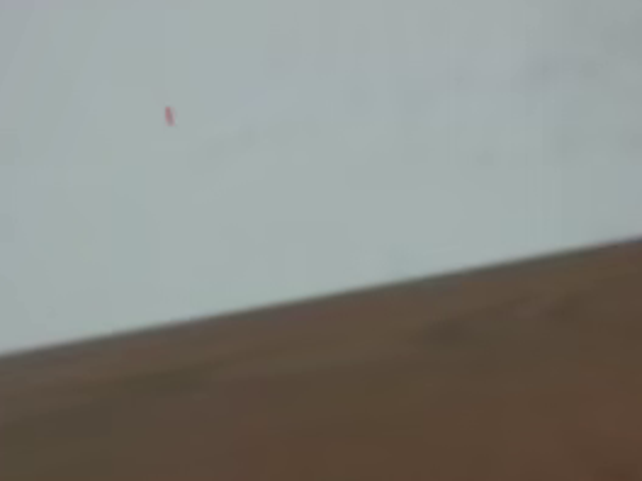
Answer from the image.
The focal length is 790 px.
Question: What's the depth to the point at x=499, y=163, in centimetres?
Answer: Roughly 57.6 cm from the viewpoint.

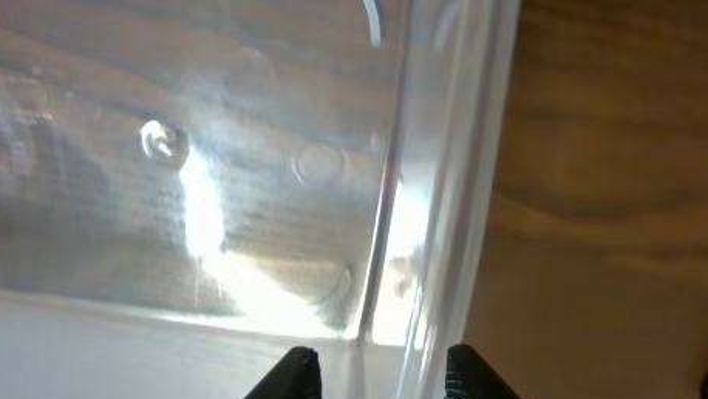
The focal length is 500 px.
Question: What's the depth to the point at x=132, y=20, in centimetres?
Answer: Roughly 17.8 cm from the viewpoint.

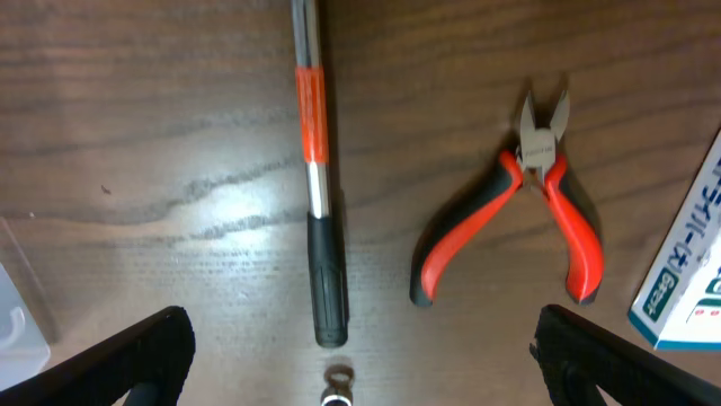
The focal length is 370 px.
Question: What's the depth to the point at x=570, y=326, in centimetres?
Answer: Roughly 8.1 cm from the viewpoint.

